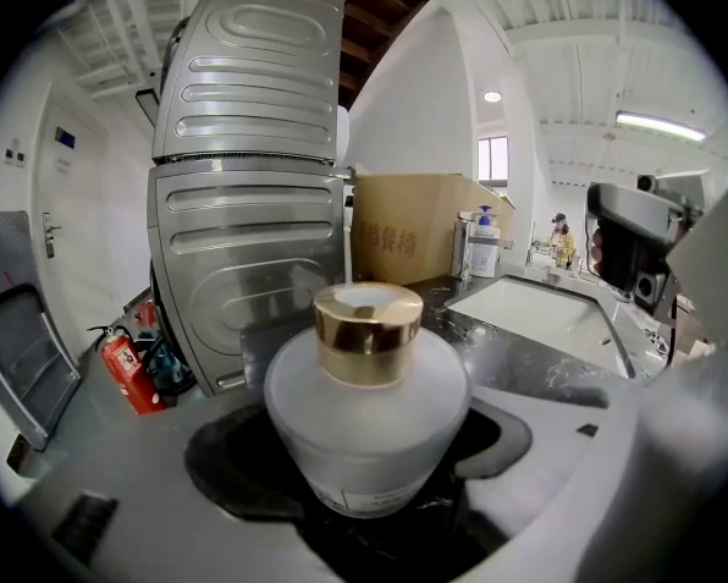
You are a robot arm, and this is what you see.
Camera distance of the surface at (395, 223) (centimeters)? roughly 62.5 centimeters
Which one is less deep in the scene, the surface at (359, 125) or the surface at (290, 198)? the surface at (290, 198)
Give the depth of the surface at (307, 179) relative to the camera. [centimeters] roughly 43.5 centimeters
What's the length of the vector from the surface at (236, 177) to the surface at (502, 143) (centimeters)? roughly 670.9 centimeters
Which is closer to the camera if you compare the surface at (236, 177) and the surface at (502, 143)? the surface at (236, 177)
